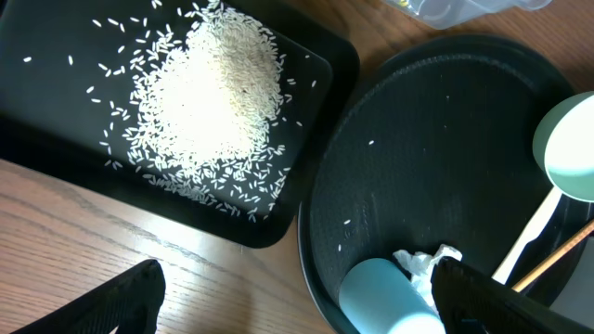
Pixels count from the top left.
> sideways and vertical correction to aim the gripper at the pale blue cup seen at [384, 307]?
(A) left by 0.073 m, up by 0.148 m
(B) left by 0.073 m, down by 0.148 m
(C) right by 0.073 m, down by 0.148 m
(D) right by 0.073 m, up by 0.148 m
(C) right by 0.073 m, down by 0.148 m
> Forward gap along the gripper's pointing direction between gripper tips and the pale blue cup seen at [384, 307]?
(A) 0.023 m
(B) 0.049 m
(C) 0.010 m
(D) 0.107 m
(D) 0.107 m
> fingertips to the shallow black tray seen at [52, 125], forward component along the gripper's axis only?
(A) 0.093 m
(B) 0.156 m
(B) 0.156 m
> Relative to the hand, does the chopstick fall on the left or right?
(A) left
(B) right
(B) right
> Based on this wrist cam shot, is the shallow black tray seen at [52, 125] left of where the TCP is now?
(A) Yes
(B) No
(A) Yes
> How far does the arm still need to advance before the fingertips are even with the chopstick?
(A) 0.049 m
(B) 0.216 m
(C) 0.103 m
(B) 0.216 m
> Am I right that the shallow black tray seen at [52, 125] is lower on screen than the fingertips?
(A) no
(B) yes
(A) no
